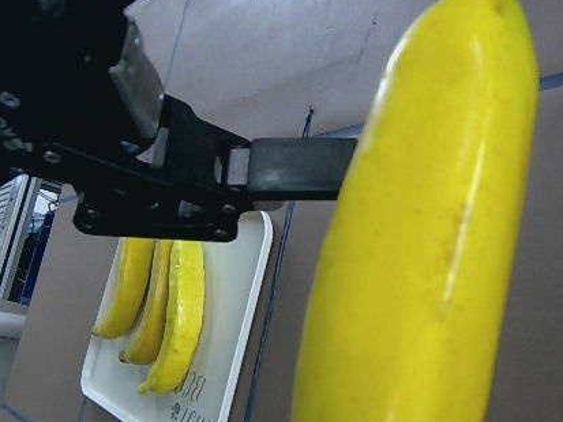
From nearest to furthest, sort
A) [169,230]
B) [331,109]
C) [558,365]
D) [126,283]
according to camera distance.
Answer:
[169,230] < [558,365] < [331,109] < [126,283]

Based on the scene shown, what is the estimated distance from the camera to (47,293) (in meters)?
1.17

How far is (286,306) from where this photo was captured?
1.914 ft

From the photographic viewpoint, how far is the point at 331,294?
12.2 centimetres

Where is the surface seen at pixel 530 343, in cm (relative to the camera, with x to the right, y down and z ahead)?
(15.2, 8.1, 37.3)

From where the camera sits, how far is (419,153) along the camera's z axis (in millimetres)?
120

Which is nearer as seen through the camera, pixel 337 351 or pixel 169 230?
pixel 337 351

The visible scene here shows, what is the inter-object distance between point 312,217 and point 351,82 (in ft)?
0.44

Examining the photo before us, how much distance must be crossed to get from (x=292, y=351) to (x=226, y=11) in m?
0.53

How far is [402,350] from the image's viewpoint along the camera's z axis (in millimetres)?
109

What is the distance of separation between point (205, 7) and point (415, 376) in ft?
3.06

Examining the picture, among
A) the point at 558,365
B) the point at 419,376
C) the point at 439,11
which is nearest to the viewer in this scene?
the point at 419,376

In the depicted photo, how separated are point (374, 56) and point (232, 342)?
312mm

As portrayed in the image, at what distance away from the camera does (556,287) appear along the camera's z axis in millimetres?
370

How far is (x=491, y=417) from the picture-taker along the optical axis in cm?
38.0

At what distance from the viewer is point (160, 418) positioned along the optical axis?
0.71 metres

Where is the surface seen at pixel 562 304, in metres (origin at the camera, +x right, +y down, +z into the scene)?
(0.168, 0.056, 0.364)

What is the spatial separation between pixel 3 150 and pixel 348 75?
44.4cm

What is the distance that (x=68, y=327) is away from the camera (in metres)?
1.03

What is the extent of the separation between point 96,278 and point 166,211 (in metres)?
0.79

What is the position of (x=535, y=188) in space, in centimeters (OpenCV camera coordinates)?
(16.6, -1.5, 40.3)

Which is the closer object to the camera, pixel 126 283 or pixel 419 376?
pixel 419 376

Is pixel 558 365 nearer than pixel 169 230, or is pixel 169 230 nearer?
pixel 169 230
